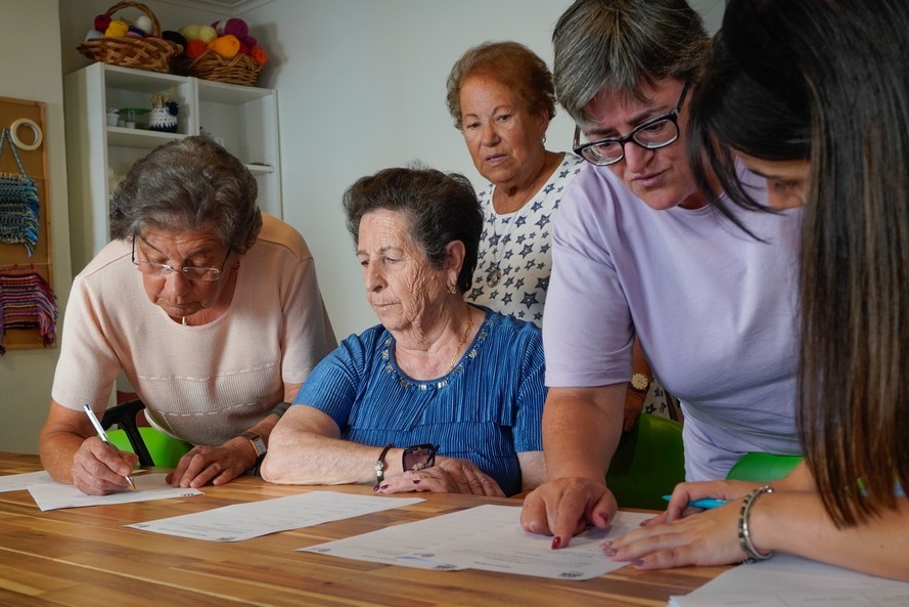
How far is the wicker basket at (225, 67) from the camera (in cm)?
517.2
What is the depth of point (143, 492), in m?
1.81
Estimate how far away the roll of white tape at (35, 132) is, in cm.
456.2
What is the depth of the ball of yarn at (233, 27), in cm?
526.6
